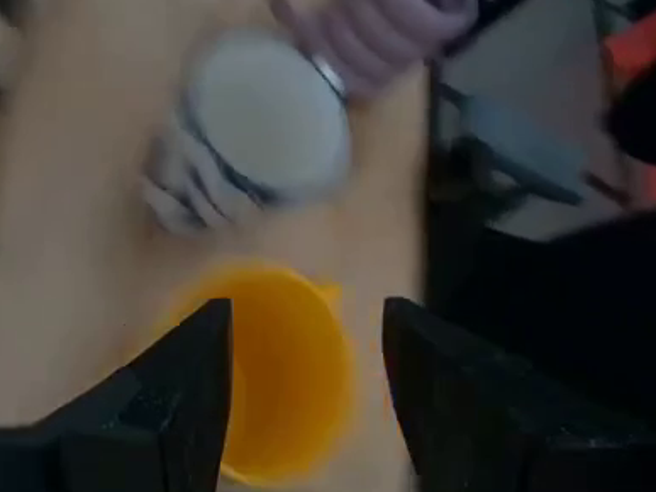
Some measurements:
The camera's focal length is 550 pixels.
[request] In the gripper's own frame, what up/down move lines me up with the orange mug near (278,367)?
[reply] You'd move 4 inches down.
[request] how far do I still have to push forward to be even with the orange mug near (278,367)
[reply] Around 5 inches to go.
